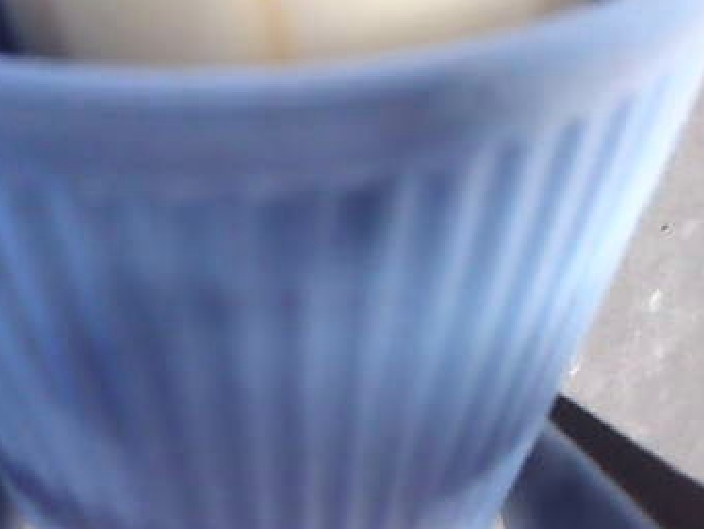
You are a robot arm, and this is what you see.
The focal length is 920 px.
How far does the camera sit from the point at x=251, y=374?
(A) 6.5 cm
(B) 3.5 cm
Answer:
A
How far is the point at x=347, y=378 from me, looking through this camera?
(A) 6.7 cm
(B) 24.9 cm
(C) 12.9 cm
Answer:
A
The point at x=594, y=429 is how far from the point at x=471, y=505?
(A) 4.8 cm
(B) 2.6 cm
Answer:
B
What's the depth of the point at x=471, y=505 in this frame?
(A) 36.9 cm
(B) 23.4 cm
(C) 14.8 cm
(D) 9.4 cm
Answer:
D
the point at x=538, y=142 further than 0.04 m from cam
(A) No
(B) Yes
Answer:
B
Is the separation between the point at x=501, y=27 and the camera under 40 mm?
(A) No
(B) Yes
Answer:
A
